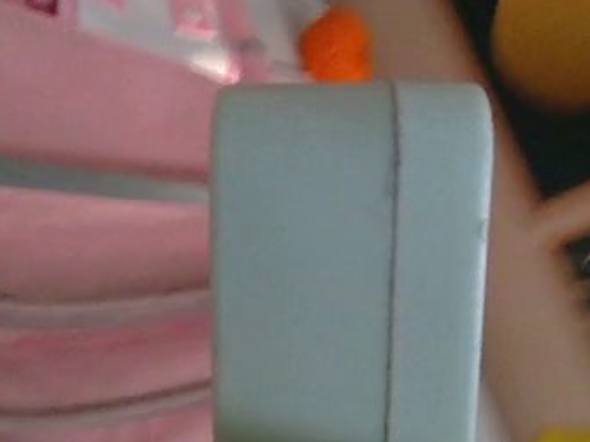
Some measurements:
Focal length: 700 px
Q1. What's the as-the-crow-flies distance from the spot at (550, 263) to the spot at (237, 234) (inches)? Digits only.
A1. 27.3

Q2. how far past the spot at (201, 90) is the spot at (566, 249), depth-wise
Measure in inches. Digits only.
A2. 12.4

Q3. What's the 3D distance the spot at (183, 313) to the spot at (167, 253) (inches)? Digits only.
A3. 1.3

